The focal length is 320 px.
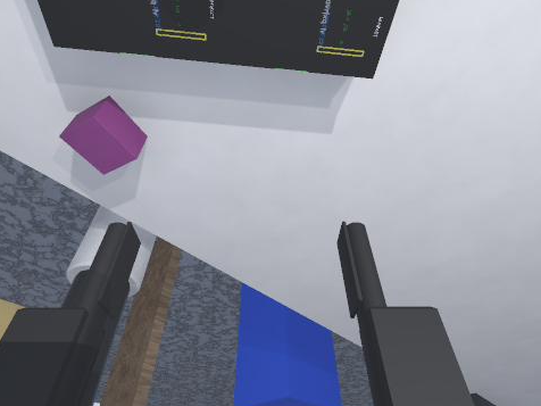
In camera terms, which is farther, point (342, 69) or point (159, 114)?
point (159, 114)

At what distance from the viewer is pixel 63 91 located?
248mm

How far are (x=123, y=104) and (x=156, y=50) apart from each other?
0.075m

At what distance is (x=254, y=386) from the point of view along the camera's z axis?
4.101ft

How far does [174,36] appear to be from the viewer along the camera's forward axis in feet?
0.635

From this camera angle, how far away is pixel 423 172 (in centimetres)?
30.9

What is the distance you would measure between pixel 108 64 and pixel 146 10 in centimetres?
6.9

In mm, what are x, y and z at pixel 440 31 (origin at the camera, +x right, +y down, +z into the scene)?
(117, -118, 218)

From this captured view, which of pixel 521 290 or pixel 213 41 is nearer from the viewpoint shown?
pixel 213 41

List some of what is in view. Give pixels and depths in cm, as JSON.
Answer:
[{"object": "block", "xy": [105, 135], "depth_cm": 24.0}]

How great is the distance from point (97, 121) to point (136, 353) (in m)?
1.183

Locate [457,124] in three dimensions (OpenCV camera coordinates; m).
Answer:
(0.159, -0.067, 0.271)

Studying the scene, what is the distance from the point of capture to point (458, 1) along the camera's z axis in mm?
206

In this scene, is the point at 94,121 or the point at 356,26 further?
the point at 94,121

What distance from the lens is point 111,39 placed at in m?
0.194

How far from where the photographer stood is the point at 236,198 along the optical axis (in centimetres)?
33.3

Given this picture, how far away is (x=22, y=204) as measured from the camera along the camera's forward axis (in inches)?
56.76

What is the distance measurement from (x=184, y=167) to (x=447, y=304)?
45.1 centimetres
